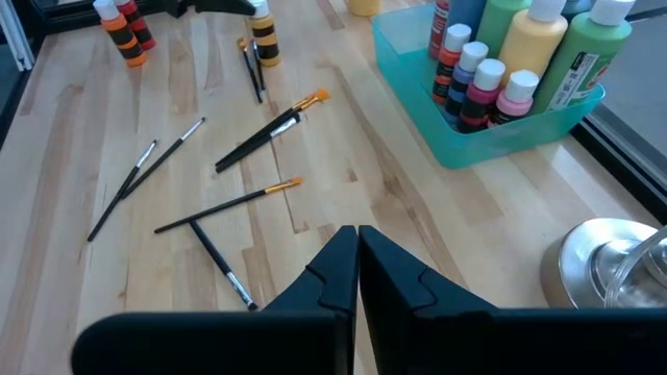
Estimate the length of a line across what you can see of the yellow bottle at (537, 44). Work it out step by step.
Actual span ≈ 4.8 cm
Edge pixels: (508, 31), (554, 52)
Apparent span = sqrt((554 - 508)^2 + (52 - 31)^2) = 51 px
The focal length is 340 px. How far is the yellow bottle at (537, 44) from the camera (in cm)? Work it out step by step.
Distance from the camera = focal length * actual span / apparent span = 340 * 4.8 / 51 = 32.0 cm
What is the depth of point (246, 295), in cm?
31.9
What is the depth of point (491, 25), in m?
0.36
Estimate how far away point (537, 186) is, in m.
0.37
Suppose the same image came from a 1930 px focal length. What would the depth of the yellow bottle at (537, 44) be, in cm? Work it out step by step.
Distance from the camera = focal length * actual span / apparent span = 1930 * 4.8 / 51 = 181.6 cm
